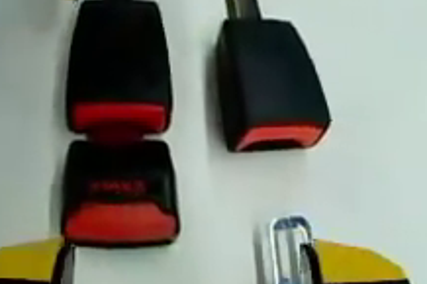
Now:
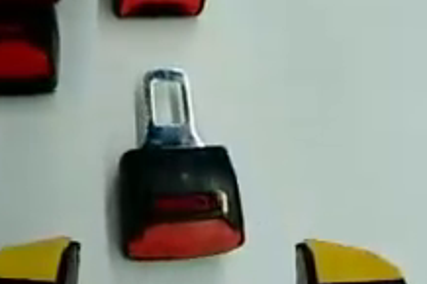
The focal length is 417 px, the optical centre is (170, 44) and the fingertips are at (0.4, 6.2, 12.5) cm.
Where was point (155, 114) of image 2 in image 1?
[277, 262]
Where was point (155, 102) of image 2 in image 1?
[277, 256]
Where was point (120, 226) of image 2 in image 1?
out of view
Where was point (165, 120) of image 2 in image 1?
[285, 274]
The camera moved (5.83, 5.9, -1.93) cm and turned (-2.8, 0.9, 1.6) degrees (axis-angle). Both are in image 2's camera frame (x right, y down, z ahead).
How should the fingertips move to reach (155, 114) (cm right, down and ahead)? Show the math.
Same point in image 1: (277, 262)
Lens distortion: too large to triangulate
Depth ≈ 19.9 cm
Right of the camera = (x − centre x) × depth ÷ focal length = (155 − 170) × 19.9 ÷ 417 = -0.7 cm
Down from the camera = (y − centre y) × depth ÷ focal length = (114 − 44) × 19.9 ÷ 417 = 3.3 cm
Offset = (right, down, depth) − fingertips = (-0.7, 3.3, 19.9) − (0.4, 6.2, 12.5) = (-1.1, -2.9, 7.4) cm
Between the fingers? no
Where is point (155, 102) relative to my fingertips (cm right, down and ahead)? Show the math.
Same point in image 1: (277, 256)
Lens distortion: too large to triangulate
Depth ≈ 20.3 cm
Right of the camera = (x − centre x) × depth ÷ focal length = (155 − 170) × 20.3 ÷ 417 = -0.7 cm
Down from the camera = (y − centre y) × depth ÷ focal length = (102 − 44) × 20.3 ÷ 417 = 2.8 cm
Offset = (right, down, depth) − fingertips = (-0.7, 2.8, 20.3) − (0.4, 6.2, 12.5) = (-1.1, -3.4, 7.8) cm
Between the fingers? no
